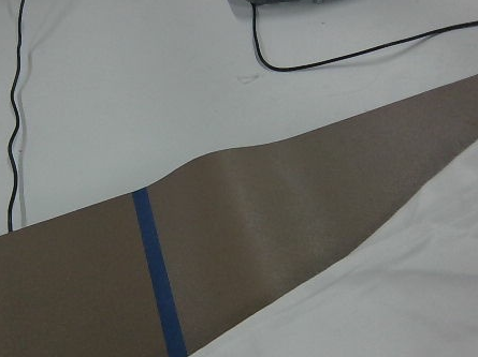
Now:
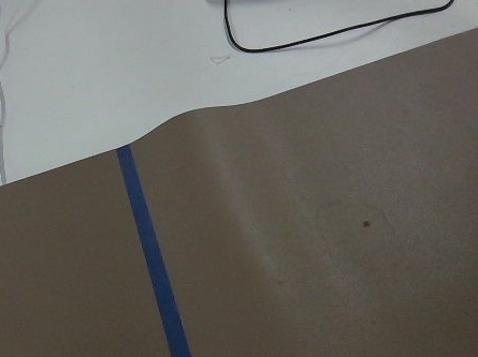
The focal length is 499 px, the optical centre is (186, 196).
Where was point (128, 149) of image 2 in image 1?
[145, 192]
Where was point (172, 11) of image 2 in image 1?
[198, 25]
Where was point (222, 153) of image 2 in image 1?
[245, 201]
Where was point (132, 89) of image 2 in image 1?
[155, 112]
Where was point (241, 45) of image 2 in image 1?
[270, 63]
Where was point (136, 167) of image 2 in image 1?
[152, 215]
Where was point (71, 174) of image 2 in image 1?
[83, 220]
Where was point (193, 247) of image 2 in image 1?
[211, 310]
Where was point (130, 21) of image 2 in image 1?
[154, 38]
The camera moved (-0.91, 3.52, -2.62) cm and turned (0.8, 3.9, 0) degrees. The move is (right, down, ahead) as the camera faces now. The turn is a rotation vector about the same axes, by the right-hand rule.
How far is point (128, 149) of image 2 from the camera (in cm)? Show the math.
Match in image 1: (145, 192)
Lens distortion: small
Without the rotation = (145, 192) rotated by (-0.8, -3.9, 0) degrees = (111, 199)
Disparity in y = 199 - 149 = 50 px
Pixels from centre = 199 - 196 = 3 px
Depth = (focal length * move down - pixels from centre * move ahead) / disparity = (499 * 3.52 - 3 * (-2.62)) / 50 = (1756.48 - (-7.86)) / 50 = 1764.34 / 50 = 35.3 cm
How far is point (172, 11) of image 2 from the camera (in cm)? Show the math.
Match in image 1: (198, 25)
Lens distortion: small
Without the rotation = (198, 25) rotated by (-0.8, -3.9, 0) degrees = (164, 33)
Disparity in y = 33 - 11 = 22 px
Pixels from centre = 33 - 196 = -163 px
Depth = (focal length * move down - pixels from centre * move ahead) / disparity = (499 * 3.52 - (-163) * (-2.62)) / 22 = (1756.48 - 427.06) / 22 = 1329.42 / 22 = 60.4 cm
